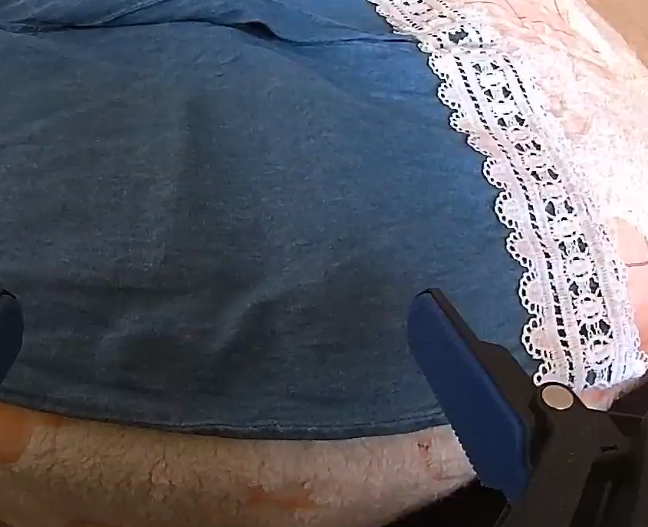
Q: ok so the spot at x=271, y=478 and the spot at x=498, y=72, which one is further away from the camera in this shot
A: the spot at x=498, y=72
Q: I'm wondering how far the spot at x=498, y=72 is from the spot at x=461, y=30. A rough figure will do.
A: approx. 49 mm
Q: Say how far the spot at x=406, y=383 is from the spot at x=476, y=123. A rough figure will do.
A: approx. 134 mm
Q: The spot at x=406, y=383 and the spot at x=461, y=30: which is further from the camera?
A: the spot at x=461, y=30
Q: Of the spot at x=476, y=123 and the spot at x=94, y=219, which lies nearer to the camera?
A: the spot at x=94, y=219
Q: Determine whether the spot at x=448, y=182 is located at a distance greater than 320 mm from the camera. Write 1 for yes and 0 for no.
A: 0
